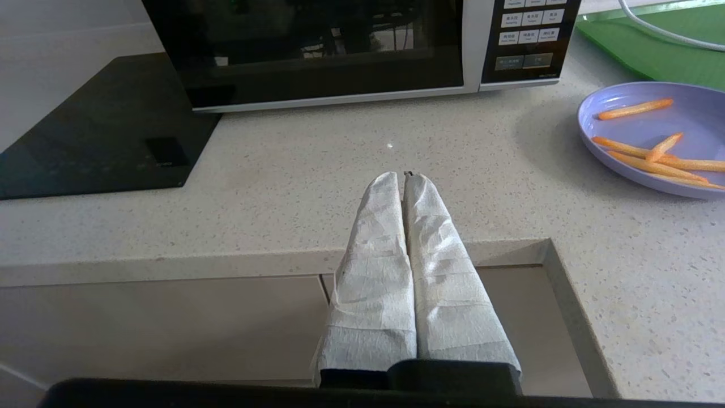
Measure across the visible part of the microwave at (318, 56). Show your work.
True span ≈ 48.8 cm
Edge pixels: (168, 56), (564, 56)
Span in pixels = 564 - 168 = 396 px
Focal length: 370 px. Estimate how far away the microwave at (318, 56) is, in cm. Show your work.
Distance from the camera = focal length × true span / span in pixels = 370 × 48.8 / 396 = 45.6 cm
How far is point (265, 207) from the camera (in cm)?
39.2
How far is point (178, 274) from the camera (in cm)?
37.3
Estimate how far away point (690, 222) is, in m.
0.313
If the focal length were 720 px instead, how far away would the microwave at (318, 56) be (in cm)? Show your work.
Distance from the camera = focal length × true span / span in pixels = 720 × 48.8 / 396 = 88.7 cm
